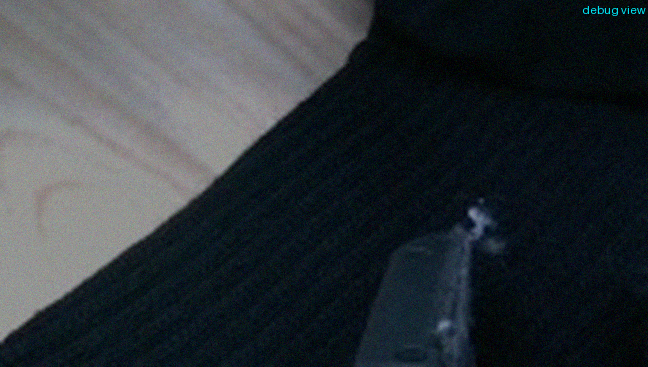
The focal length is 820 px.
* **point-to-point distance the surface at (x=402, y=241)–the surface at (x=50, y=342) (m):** 0.05
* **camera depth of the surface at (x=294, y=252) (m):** 0.11
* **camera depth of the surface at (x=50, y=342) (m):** 0.11
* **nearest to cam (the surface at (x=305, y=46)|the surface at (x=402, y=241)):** surface at (x=402, y=241)
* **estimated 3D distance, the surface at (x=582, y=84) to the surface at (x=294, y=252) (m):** 0.05
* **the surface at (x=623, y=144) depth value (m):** 0.12
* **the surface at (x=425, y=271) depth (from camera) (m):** 0.09
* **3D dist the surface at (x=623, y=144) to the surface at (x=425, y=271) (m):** 0.05
